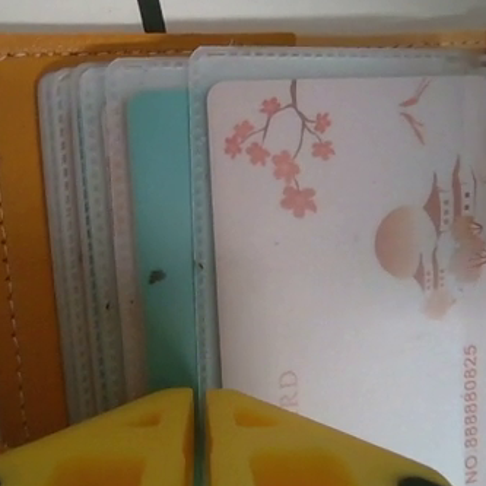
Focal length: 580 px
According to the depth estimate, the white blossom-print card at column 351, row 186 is ninety-nine millimetres from the camera.
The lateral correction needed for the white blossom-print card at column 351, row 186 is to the right.
